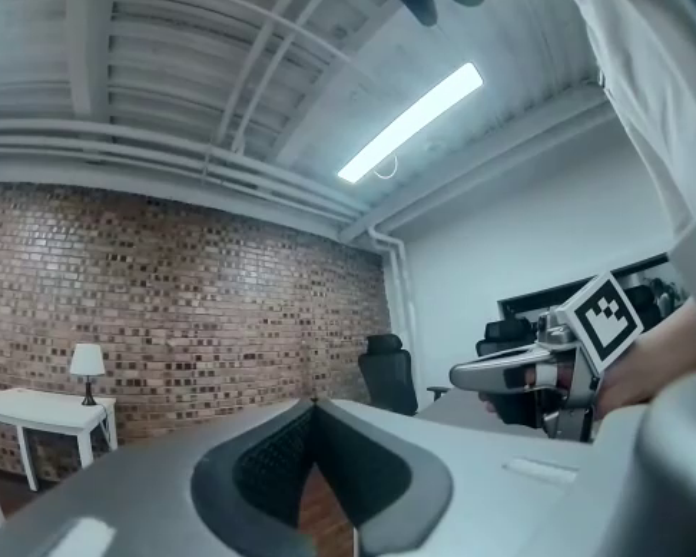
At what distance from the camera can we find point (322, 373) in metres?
2.01

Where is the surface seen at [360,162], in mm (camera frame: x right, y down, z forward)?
(109, -870, 1543)

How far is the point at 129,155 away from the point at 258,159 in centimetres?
119.0

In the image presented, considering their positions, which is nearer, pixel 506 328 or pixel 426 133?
pixel 506 328

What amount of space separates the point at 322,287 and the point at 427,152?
186.0 cm

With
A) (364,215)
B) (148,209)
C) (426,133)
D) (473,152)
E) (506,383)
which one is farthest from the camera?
(364,215)

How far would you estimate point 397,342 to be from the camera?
1.91 m

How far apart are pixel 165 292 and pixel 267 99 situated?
1721 mm

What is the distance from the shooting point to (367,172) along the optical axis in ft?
5.38

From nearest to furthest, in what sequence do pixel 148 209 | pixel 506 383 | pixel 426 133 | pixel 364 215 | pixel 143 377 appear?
pixel 506 383
pixel 143 377
pixel 148 209
pixel 426 133
pixel 364 215

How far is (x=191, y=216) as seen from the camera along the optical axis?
1.53 meters

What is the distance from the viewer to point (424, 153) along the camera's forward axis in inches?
86.23

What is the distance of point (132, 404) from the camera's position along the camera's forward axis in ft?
2.84

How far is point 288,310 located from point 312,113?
164.3cm

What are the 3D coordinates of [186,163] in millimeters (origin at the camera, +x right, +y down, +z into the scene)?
(-1202, -923, 1292)

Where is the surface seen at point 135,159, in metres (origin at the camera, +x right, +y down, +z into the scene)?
(-1.595, -0.983, 1.086)

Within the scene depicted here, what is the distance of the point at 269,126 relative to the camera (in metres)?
1.64

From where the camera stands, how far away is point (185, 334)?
4.183 feet

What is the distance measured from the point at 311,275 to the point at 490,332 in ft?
5.91

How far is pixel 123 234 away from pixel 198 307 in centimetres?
84.3

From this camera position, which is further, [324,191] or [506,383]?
[324,191]

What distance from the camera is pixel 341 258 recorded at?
2.65m

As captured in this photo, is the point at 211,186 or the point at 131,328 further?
the point at 211,186
